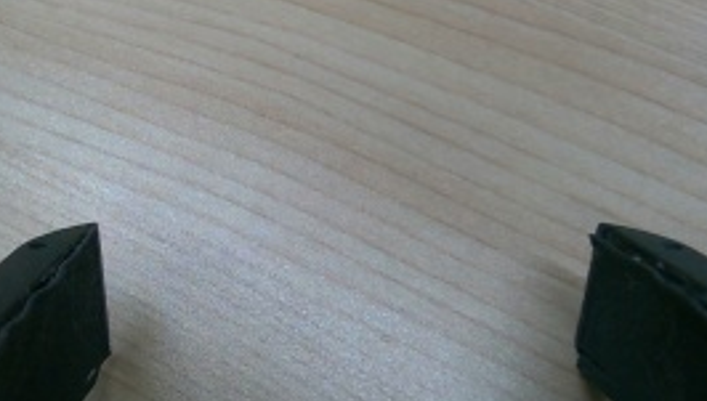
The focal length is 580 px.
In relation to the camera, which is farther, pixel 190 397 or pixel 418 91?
pixel 418 91

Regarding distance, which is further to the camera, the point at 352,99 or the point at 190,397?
the point at 352,99

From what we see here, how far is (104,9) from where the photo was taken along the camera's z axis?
129 mm

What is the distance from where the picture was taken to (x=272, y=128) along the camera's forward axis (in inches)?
4.61

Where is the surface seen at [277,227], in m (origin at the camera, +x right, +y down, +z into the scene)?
(-0.015, 0.005, 0.108)

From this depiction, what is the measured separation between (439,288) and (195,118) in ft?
0.195

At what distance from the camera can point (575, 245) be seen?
0.359 feet

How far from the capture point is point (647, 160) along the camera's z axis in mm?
117

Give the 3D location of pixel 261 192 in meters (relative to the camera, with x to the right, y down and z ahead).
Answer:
(-0.018, -0.002, 0.111)

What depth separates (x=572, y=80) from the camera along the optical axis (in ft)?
0.409

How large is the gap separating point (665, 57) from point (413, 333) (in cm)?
8.0

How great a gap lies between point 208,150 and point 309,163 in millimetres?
21

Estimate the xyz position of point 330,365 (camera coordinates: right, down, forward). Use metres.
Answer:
(-0.004, 0.028, 0.098)

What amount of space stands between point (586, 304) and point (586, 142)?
36 millimetres

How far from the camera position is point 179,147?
11.5 centimetres

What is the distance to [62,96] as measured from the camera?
0.118 meters

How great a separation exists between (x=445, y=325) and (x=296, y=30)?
7.1cm

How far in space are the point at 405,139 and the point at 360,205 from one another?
17mm

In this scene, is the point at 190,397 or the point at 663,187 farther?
the point at 663,187

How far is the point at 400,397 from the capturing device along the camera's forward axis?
9.7 centimetres

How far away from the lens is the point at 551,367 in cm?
10.0
